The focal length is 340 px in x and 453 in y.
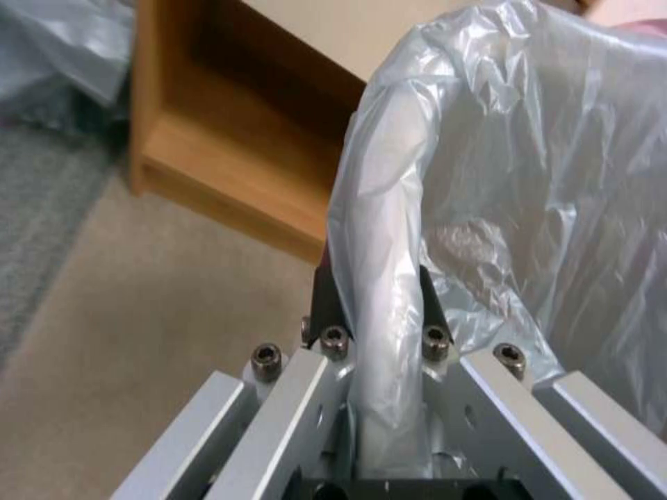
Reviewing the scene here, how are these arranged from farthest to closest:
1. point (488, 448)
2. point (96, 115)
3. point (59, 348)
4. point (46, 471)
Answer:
point (96, 115)
point (59, 348)
point (46, 471)
point (488, 448)

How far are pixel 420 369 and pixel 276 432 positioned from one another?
4.4 centimetres

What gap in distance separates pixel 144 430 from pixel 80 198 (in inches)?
9.90

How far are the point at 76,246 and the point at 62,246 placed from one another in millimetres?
15

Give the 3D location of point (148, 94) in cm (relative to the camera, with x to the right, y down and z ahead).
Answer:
(-22.3, -13.9, 40.4)

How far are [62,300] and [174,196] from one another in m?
0.168

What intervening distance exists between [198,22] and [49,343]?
0.409 meters

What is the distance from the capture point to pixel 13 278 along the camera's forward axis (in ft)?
1.249

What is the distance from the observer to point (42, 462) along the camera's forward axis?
1.057 ft

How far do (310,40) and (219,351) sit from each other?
0.306 meters

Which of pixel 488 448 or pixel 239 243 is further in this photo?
pixel 239 243

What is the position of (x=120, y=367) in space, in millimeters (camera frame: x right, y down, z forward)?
(-246, 103, 387)

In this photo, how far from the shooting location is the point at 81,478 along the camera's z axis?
1.075 feet

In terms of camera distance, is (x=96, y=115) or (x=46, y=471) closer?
(x=46, y=471)

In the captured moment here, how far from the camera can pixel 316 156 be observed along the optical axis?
0.595 metres

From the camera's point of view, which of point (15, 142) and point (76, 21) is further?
point (15, 142)

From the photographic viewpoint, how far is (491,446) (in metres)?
0.077

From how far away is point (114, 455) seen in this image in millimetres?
347

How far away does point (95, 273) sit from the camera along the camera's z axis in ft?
1.373

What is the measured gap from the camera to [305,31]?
0.335 metres

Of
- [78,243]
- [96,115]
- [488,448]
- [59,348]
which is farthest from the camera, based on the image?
[96,115]

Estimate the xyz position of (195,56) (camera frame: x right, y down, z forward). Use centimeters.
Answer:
(-22.8, -23.7, 55.5)

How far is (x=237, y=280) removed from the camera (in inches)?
19.59
